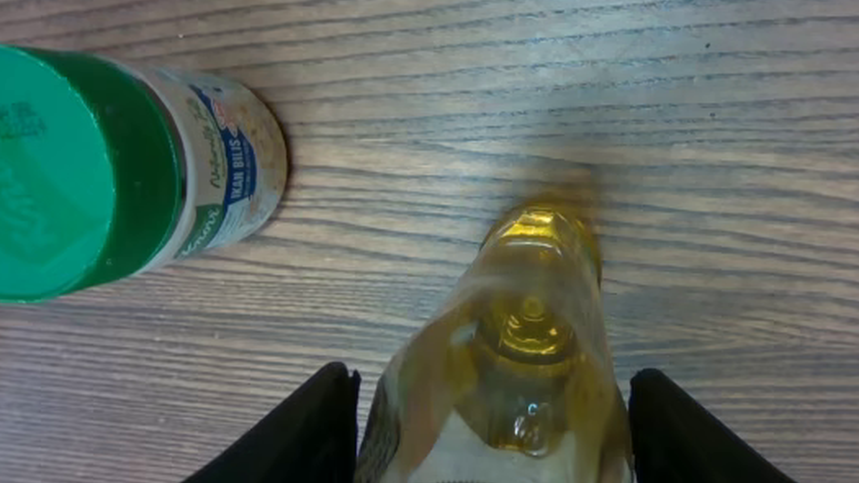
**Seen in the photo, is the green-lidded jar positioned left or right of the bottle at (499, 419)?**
left

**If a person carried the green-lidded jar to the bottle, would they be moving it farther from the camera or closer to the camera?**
closer

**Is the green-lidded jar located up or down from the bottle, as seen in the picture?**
up

